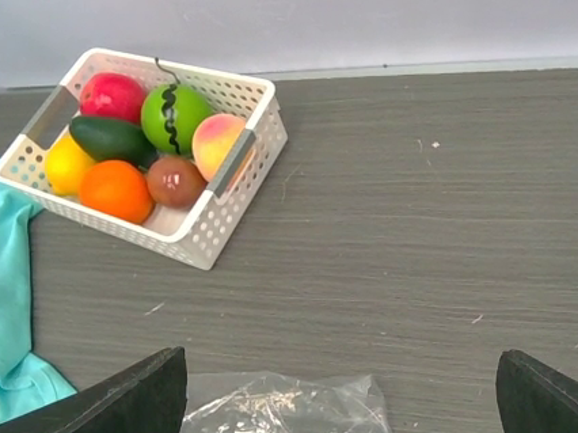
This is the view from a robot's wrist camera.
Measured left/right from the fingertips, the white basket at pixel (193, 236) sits 150 mm left.
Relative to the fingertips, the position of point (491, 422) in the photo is lower.
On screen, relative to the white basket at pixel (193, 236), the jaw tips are lower.
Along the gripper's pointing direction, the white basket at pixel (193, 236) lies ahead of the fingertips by 301 mm.
